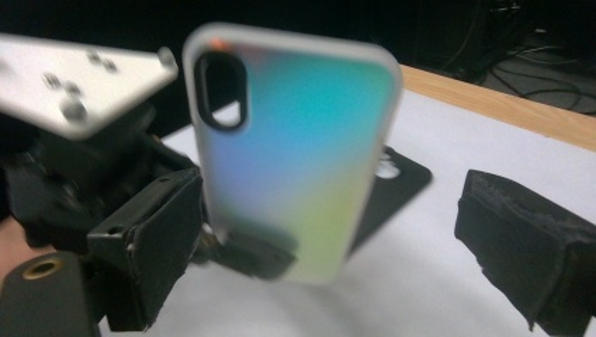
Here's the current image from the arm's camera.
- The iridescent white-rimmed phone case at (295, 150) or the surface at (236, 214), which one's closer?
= iridescent white-rimmed phone case at (295, 150)
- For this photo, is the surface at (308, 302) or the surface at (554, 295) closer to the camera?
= surface at (554, 295)
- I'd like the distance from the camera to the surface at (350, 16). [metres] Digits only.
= 1.447
